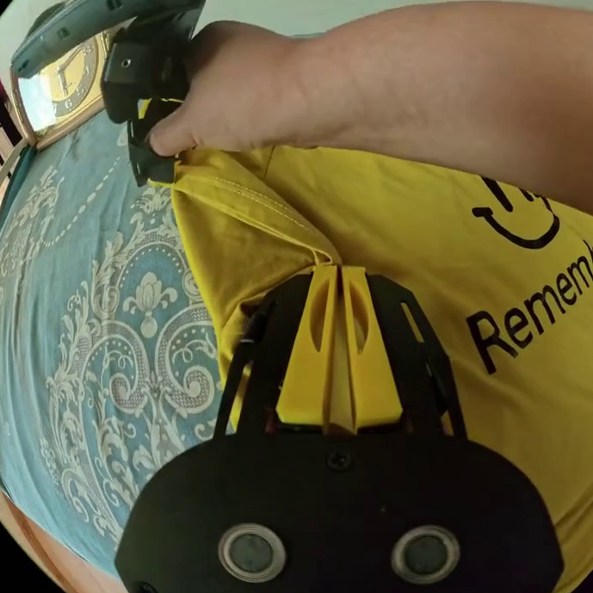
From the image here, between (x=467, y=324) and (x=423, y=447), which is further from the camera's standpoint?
(x=467, y=324)

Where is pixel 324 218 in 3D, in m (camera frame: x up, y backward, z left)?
(0.086, -0.254, -0.029)

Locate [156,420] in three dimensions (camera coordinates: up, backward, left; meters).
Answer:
(-0.130, -0.217, 0.151)

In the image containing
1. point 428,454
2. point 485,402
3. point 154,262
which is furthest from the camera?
point 154,262

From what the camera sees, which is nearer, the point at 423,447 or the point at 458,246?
the point at 423,447

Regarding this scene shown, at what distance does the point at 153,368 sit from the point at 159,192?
24.6cm

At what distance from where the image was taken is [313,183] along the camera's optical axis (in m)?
0.272

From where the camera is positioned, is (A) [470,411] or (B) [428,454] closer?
(B) [428,454]

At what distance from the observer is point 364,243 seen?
0.240m

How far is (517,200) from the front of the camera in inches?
9.16

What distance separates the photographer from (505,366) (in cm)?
17.9

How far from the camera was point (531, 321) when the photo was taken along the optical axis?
7.33 inches

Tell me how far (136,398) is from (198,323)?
0.378ft

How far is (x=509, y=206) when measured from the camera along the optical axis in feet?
0.759

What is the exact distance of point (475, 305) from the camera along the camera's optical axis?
204 mm

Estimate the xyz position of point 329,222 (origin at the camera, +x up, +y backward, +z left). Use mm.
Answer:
(80, -252, -34)

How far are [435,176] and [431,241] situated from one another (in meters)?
0.110

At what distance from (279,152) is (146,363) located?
30.6 centimetres

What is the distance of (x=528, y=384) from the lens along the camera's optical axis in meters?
0.167

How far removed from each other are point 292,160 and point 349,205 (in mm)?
105

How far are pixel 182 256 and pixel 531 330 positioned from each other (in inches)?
16.34

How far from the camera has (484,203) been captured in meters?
0.239

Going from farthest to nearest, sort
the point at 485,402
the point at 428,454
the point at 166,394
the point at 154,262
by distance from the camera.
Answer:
1. the point at 154,262
2. the point at 166,394
3. the point at 485,402
4. the point at 428,454
